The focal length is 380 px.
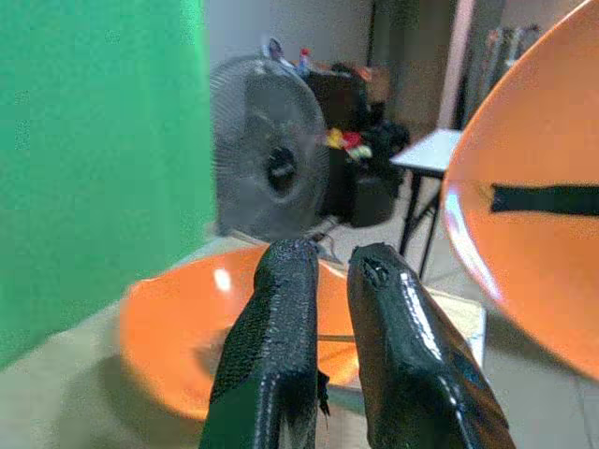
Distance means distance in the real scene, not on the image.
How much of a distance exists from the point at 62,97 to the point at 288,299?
0.334 meters

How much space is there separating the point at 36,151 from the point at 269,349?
32.7cm

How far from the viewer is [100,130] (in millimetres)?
346

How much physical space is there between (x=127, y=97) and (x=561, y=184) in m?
0.359

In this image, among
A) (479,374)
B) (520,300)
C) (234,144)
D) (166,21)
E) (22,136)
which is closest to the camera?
(479,374)

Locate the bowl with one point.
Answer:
(179, 318)

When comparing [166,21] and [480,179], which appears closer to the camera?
[480,179]

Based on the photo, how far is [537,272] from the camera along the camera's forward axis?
0.585ft

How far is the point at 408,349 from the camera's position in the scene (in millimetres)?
61

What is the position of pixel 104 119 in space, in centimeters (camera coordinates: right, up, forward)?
(-18.2, 9.9, 34.8)

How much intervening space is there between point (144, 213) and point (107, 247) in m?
0.053

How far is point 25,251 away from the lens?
0.304m

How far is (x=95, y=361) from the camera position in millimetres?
332

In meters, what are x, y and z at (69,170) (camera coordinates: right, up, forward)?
(-0.201, 0.048, 0.327)

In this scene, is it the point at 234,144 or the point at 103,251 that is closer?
the point at 103,251

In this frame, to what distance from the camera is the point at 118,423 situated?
0.913 feet

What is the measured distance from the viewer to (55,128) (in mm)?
311

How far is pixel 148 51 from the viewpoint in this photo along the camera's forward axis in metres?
0.375
